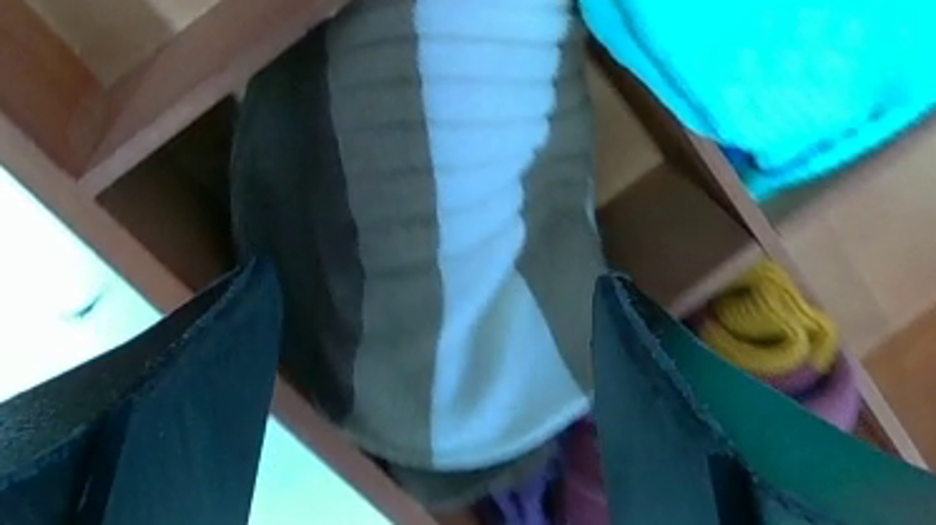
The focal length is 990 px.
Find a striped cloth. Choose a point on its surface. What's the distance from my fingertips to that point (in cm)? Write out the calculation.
Where the fingertips would meet: pixel (434, 291), depth ≈ 14.9 cm
Striped cloth: pixel (412, 156), depth ≈ 15.1 cm
Ahead = object depth - fingertip depth = 15.1 - 14.9 = 0.2 cm
Right of the fingertips ≈ -0.3 cm
Down from the fingertips ≈ -2.0 cm
Straight-line distance = sqrt(ahead^2 + right^2 + down^2) = sqrt(0.2^2 + (-0.3)^2 + (-2.0)^2) = 2.0 cm
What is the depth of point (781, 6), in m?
0.14
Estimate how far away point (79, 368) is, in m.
0.10
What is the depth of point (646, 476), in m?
0.11
